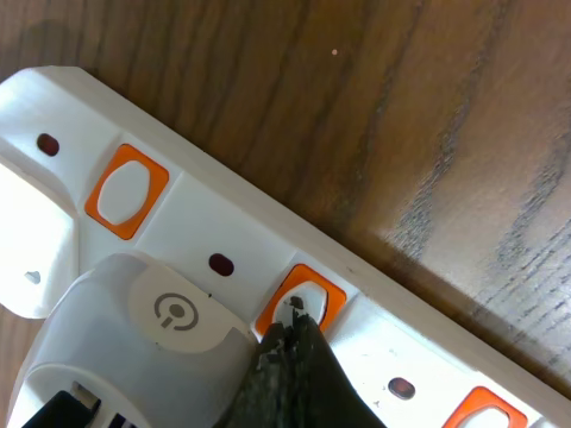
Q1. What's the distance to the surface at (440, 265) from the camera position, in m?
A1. about 0.106 meters

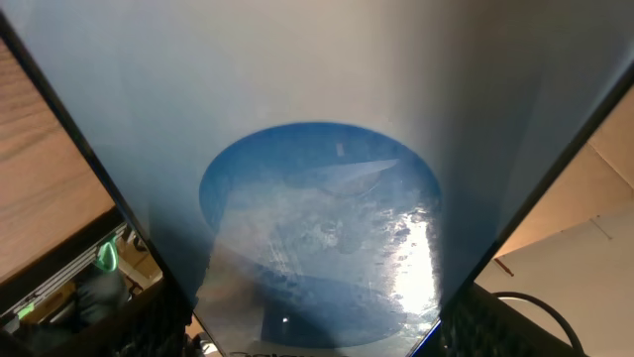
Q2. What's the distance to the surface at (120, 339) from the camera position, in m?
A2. about 0.063 meters

